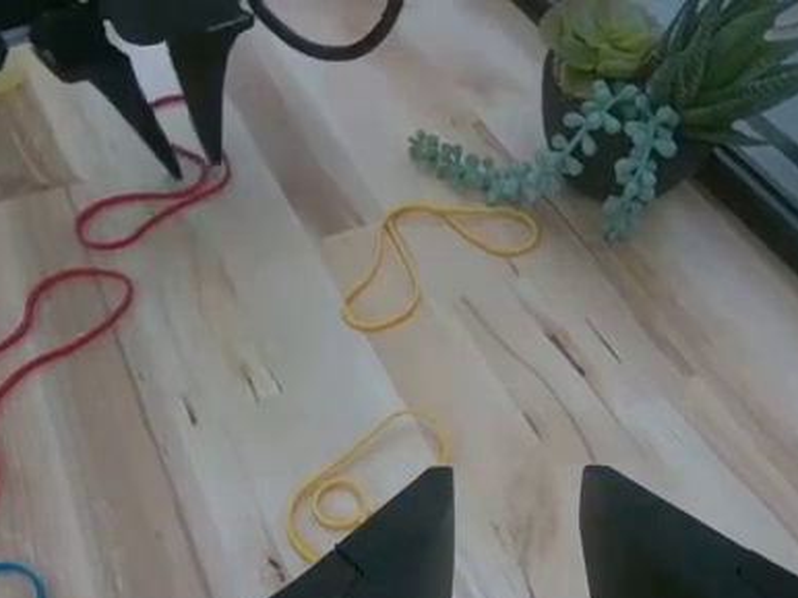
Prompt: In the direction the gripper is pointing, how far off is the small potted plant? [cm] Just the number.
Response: 24.2

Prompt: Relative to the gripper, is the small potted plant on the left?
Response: No.

